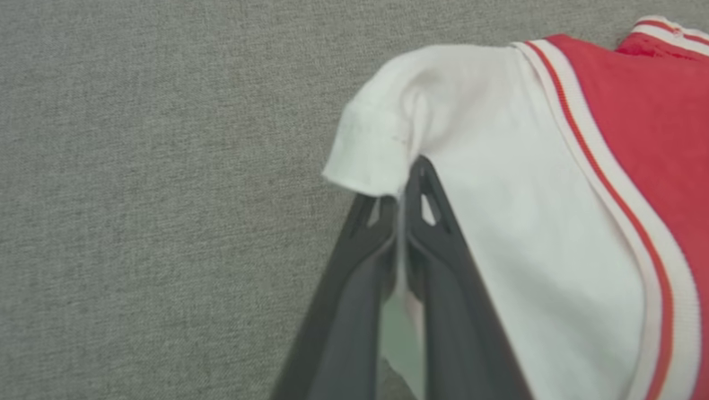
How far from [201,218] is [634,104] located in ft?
0.60

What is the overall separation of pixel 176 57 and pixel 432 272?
175mm

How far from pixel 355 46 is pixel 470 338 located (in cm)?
16.3

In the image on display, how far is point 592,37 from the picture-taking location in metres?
0.20

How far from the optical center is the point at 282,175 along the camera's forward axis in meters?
0.18

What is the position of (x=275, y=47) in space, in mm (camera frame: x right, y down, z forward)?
(-37, -72, 201)

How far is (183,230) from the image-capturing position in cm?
17.5

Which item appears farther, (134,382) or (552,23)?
(552,23)

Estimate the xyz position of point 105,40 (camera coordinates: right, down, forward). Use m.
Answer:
(-0.118, -0.076, 0.205)

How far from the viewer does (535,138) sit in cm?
16.0

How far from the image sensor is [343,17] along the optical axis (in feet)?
0.67

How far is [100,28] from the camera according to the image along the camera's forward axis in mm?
208

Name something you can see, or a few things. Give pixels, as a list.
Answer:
- white sleeve [492, 191]

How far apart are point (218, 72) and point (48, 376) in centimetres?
13.1

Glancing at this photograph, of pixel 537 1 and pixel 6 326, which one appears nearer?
pixel 6 326

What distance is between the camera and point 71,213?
0.18 m

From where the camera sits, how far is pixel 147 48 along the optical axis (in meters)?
0.20
